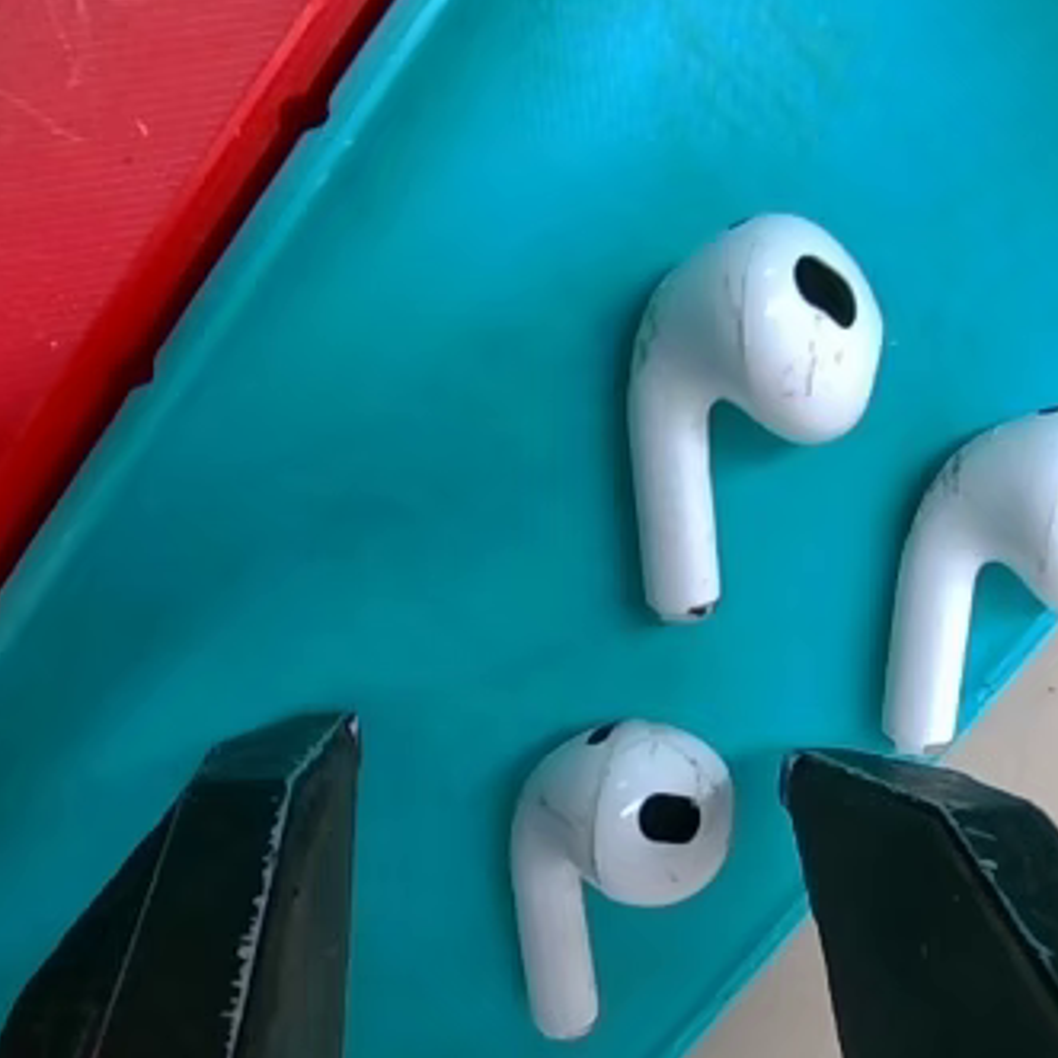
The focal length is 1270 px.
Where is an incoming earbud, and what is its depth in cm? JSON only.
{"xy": [628, 807], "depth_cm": 10.7}
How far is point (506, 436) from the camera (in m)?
0.108
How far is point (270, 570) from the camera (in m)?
0.104
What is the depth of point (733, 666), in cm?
11.9
